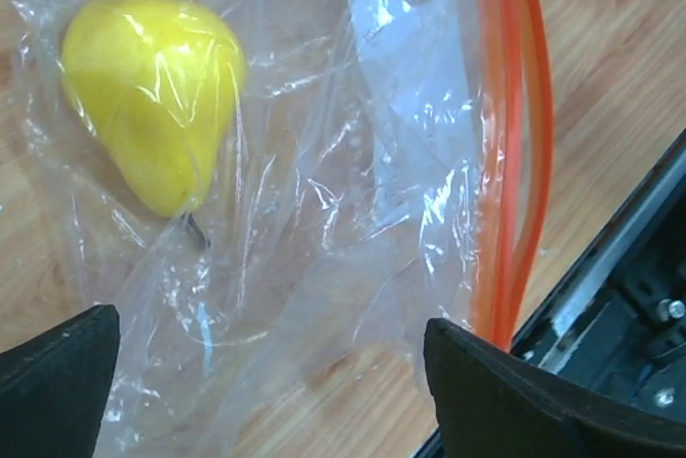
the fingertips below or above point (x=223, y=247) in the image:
below
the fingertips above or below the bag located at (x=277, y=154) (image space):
below
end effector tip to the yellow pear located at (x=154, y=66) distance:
10.8 centimetres
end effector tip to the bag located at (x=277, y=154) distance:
14.2 centimetres
